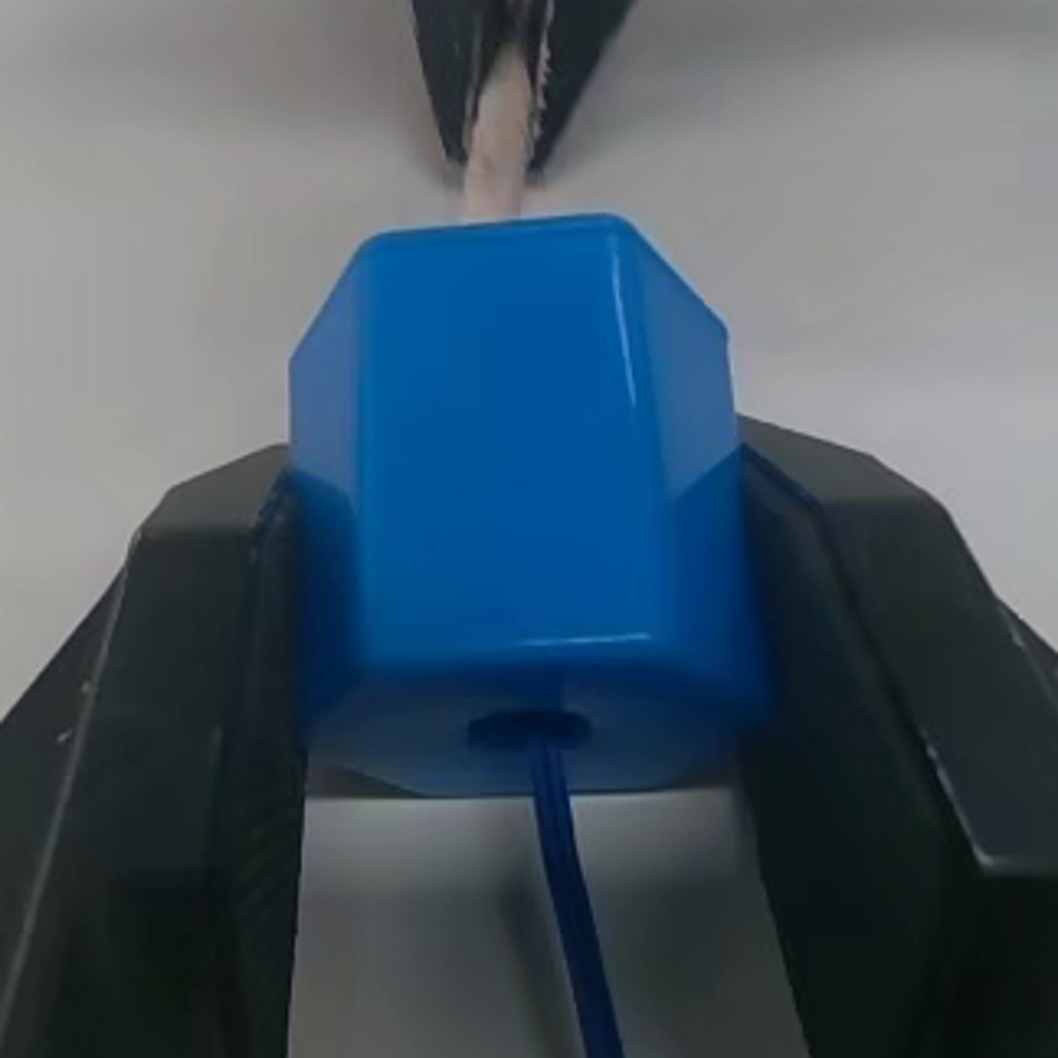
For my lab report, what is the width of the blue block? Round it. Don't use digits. Three centimetres
